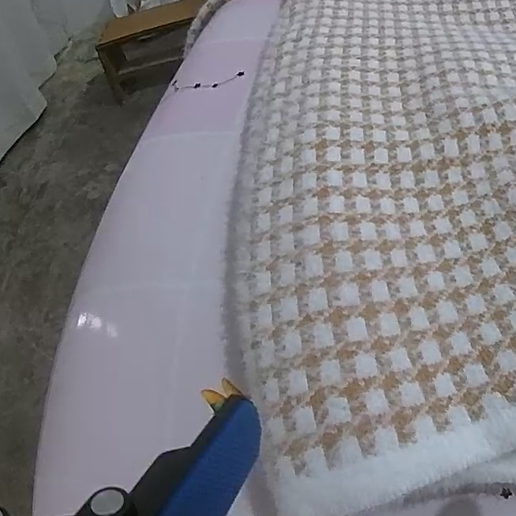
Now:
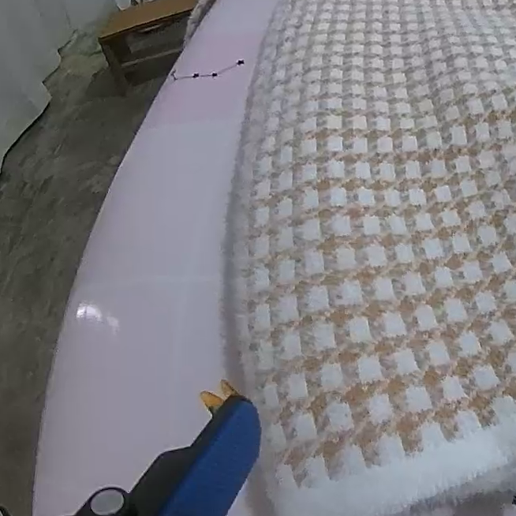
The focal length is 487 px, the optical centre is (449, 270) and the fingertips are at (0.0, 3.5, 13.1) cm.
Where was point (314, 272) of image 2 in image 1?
[313, 275]
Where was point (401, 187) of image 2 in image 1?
[396, 196]
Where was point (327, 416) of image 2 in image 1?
[326, 409]
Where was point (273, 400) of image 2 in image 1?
[274, 395]
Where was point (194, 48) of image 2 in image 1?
[194, 59]
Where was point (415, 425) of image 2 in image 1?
[409, 419]
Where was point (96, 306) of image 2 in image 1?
[97, 314]
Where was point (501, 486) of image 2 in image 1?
[490, 478]
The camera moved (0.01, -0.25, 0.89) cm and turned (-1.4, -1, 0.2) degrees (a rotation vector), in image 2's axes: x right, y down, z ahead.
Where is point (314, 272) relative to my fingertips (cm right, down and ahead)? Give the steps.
In image 1: (313, 275)
Lens distortion: small
Without the rotation = (313, 275) rotated by (1.4, 1, -0.2) degrees = (322, 264)
Shift in x = 322 − 314 = 8 px, too small to triangulate
Estimated depth ≈ 15.0 cm
Right of the camera = (x − centre x) × depth / focal length = (314 − 449) × 15.0 / 487 = -4.2 cm
Down from the camera = (y − centre y) × depth / focal length = (272 − 270) × 15.0 / 487 = 0.1 cm
From the fingertips = (right, down, depth) − fingertips = (-4.2, 0.1, 15.0) − (0.0, 3.5, 13.1) = (-4.2, -3.4, 1.9) cm
Between the fingers? no
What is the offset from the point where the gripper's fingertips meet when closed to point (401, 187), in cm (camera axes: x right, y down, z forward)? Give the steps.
In image 1: (396, 196)
Lens distortion: small
Without the rotation = (396, 196) rotated by (1.4, 1, -0.2) degrees = (404, 184)
Shift in x = 404 − 401 = 3 px, too small to triangulate
Estimated depth ≈ 17.3 cm
Right of the camera = (x − centre x) × depth / focal length = (401 − 449) × 17.3 / 487 = -1.7 cm
Down from the camera = (y − centre y) × depth / focal length = (187 − 270) × 17.3 / 487 = -2.9 cm
From the fingertips = (right, down, depth) − fingertips = (-1.7, -2.9, 17.3) − (0.0, 3.5, 13.1) = (-1.7, -6.4, 4.2) cm
Between the fingers? no
